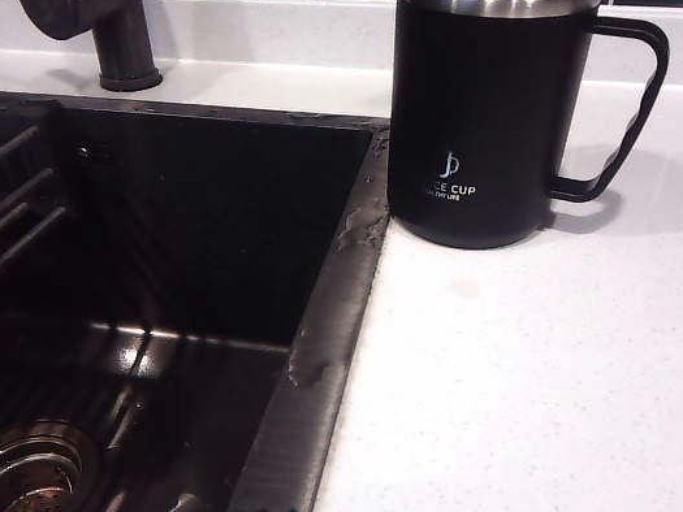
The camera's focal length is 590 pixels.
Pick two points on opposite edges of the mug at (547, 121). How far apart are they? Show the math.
True size: about 11.2 cm
Endpoints: (392, 121), (644, 121)
Size in pixels = 644 - 392 = 252 px
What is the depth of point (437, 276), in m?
0.27
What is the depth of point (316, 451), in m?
0.19
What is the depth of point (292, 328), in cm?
50.5
